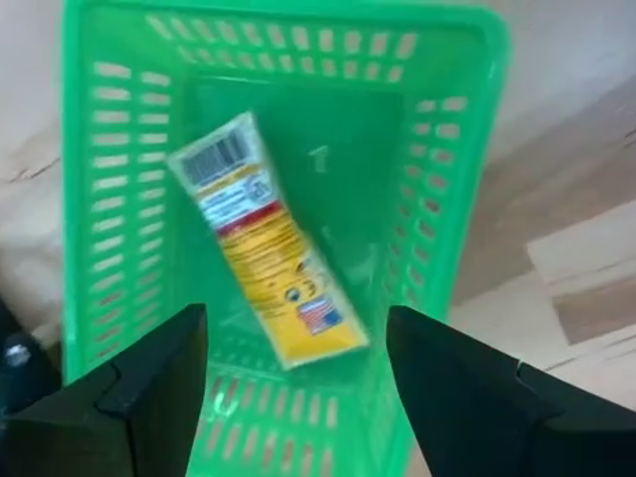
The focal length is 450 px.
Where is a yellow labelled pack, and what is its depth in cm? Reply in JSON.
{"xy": [265, 241], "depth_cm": 15.8}
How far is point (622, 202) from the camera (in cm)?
15.1
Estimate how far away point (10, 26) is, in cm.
18.3
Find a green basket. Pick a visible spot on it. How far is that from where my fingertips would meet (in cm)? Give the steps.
Where the fingertips would meet: pixel (295, 328), depth: about 11.0 cm
Green basket: pixel (279, 83), depth: about 16.4 cm
Ahead = object depth - fingertip depth = 16.4 - 11.0 = 5.4 cm
Right of the fingertips: about -0.1 cm
Down from the fingertips: about -8.1 cm
Total distance = sqrt(ahead^2 + right^2 + down^2) = sqrt(5.4^2 + (-0.1)^2 + (-8.1)^2) = 9.7 cm
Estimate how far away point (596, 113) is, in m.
0.146
